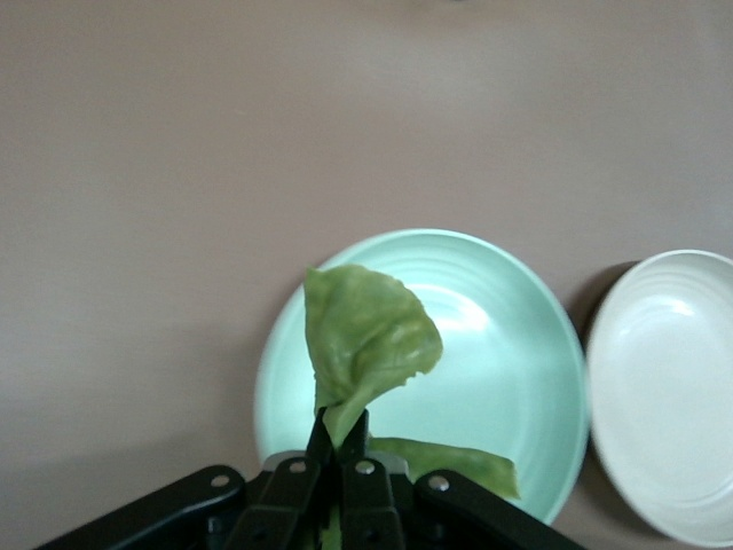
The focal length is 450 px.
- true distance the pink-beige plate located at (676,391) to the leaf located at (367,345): 29.2 cm
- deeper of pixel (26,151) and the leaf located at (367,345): Pixel (26,151)
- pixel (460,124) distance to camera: 31.3 cm
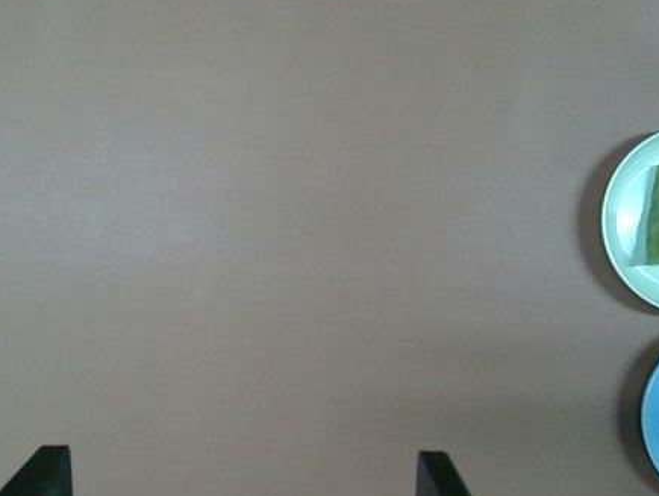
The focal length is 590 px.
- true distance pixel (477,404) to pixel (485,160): 26.2 cm
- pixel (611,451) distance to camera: 64.9 cm
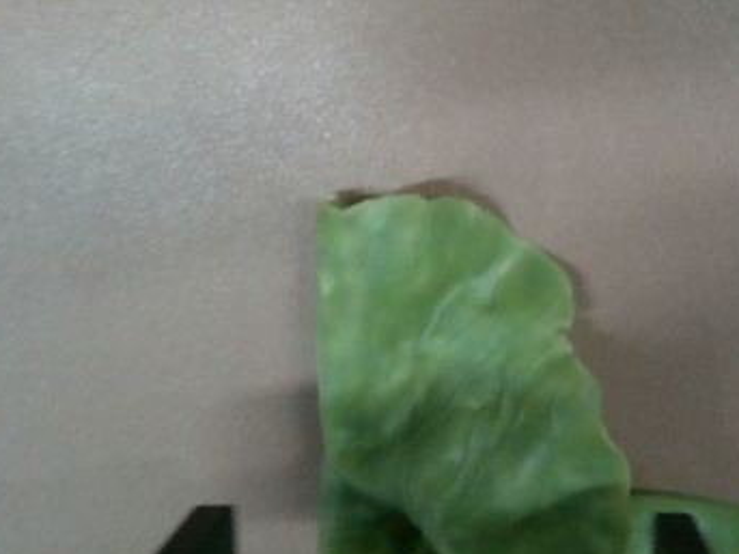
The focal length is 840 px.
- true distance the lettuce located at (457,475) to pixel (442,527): 1.0 cm
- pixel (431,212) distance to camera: 16.0 cm
